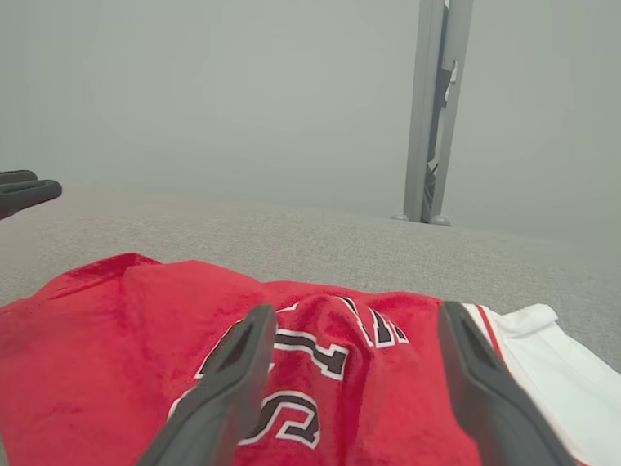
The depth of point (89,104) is 33.1 inches.
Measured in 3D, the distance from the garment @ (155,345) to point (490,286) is 10.0 inches.
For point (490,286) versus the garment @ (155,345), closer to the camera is the garment @ (155,345).
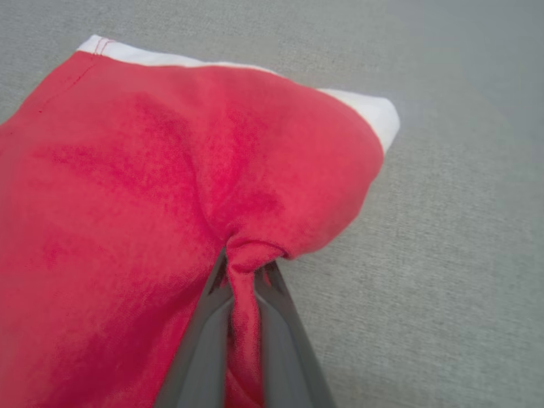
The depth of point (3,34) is 8.5 inches.
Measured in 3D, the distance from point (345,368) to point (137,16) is 11.4 inches.
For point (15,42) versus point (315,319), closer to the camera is point (315,319).
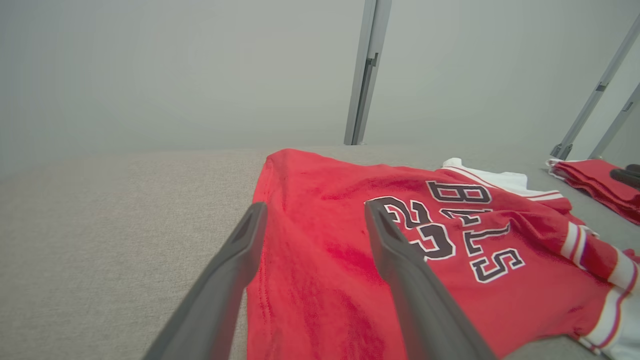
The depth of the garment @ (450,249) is 9.2 inches.
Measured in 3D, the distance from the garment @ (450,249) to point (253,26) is 23.4 inches.
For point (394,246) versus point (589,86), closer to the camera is point (394,246).
